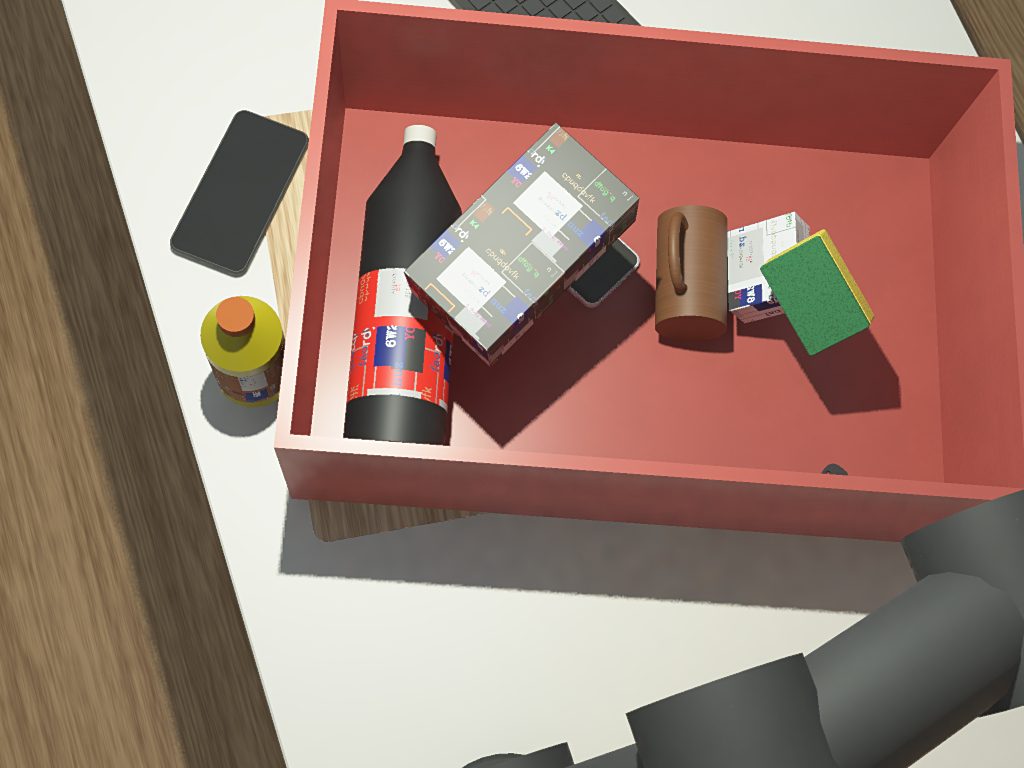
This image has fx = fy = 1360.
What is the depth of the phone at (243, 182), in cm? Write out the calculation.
Physical size ≈ 15.7 cm
Edge pixels: (204, 263), (274, 121)
Size in pixels = √((274 − 204)² + (263 − 121)²) = 158 px
Depth = focal length × physical size ÷ size in pixels = 1360 × 15.7 ÷ 158 = 135.1 cm
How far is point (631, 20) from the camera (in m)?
1.354
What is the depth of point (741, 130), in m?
1.313
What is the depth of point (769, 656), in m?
1.182
